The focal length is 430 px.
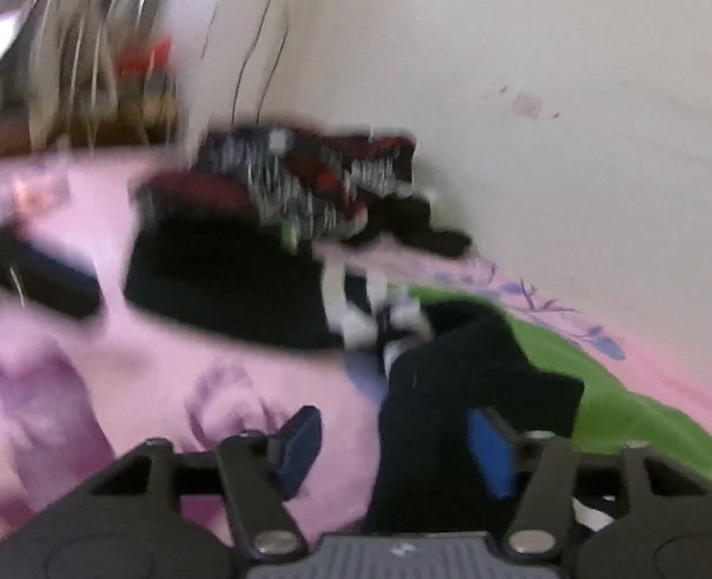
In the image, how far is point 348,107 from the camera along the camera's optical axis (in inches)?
26.22

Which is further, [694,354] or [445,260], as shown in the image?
[445,260]

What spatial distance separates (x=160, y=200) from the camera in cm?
39.0

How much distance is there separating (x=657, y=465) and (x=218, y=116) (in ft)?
2.911

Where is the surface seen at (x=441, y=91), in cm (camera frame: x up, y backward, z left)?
(27.0, -53.9, -11.0)

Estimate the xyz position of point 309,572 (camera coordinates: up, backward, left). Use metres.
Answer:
(-0.035, -0.046, 0.007)

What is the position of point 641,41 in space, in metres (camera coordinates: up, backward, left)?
(0.277, -0.339, -0.299)

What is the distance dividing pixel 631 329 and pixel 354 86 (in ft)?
1.769

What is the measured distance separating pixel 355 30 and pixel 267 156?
1.216ft

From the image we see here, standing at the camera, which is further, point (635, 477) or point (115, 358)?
point (115, 358)

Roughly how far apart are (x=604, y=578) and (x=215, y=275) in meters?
0.305

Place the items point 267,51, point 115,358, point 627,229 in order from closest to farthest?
point 115,358 < point 627,229 < point 267,51

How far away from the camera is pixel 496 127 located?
491 mm

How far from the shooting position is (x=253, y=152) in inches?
16.47

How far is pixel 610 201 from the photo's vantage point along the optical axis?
405 mm

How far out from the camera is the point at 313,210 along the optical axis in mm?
423

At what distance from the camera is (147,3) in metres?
0.887

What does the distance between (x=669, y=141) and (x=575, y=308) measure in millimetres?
221

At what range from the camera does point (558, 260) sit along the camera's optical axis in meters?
0.462

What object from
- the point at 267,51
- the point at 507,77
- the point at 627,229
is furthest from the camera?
the point at 267,51

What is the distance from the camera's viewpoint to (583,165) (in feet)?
1.380

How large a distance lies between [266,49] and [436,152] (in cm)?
46.3
